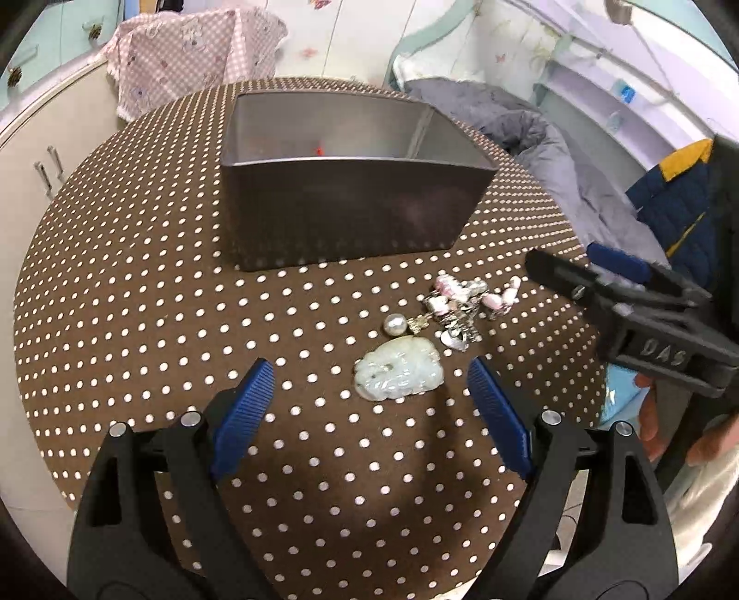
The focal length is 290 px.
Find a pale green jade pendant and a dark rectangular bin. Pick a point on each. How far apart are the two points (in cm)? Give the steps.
Pale green jade pendant: pixel (398, 372), depth ≈ 12.4 cm
Dark rectangular bin: pixel (351, 185), depth ≈ 12.0 cm
Offset in the image plane ≈ 8.6 cm
Depth offset = 12.4 - 12.0 = 0.4 cm
Distance = √(offset in the image plane² + depth offset²) = √(8.6² + 0.4²) = 8.6 cm
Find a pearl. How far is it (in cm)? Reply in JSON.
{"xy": [395, 323], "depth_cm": 14.1}
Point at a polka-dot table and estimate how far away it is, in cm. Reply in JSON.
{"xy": [139, 323], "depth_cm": 11.0}
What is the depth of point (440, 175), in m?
0.13
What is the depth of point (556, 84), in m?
1.31
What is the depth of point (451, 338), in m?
0.15
